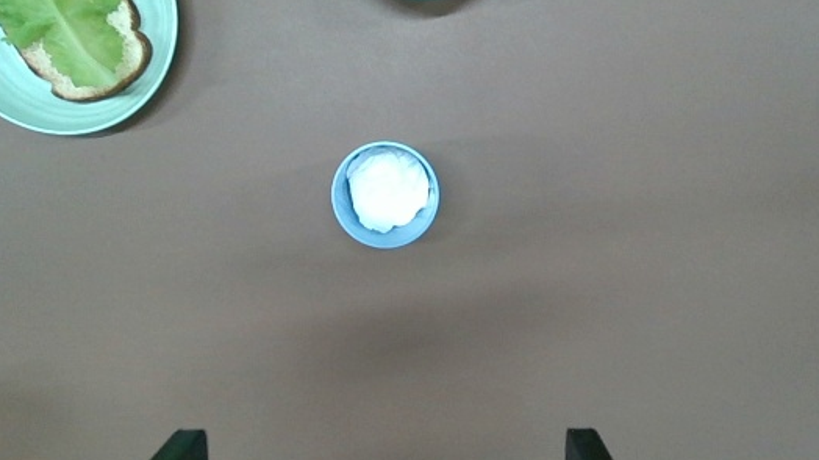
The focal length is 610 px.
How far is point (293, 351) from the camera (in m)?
0.571
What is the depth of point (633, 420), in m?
0.588
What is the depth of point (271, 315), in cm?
56.5
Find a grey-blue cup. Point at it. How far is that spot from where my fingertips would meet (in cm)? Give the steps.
Where the fingertips would meet: pixel (388, 442), depth ≈ 16.4 cm
Grey-blue cup: pixel (399, 237), depth ≈ 51.0 cm
Forward = object depth - fingertip depth = 51.0 - 16.4 = 34.6 cm
Right of the fingertips ≈ -1.3 cm
Down from the fingertips ≈ -4.2 cm
Straight-line distance = √(forward² + right² + down²) = √(34.6² + (-1.3)² + (-4.2)²) = 34.9 cm
